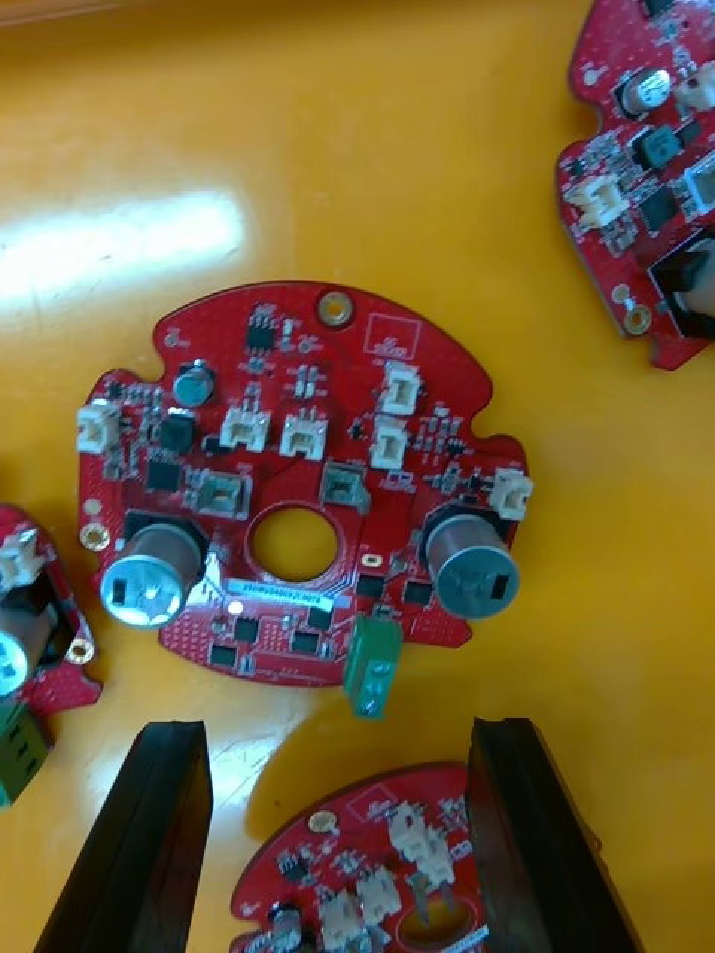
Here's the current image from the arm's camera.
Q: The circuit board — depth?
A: roughly 12.0cm
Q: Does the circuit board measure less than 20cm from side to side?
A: yes
